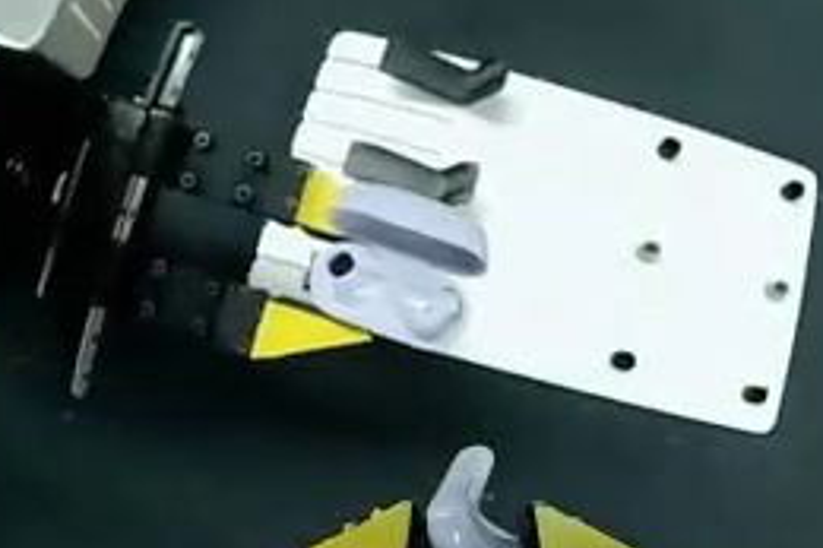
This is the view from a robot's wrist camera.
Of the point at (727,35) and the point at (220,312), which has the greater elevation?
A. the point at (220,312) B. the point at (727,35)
A.
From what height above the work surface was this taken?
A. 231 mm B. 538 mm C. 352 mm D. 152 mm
C.
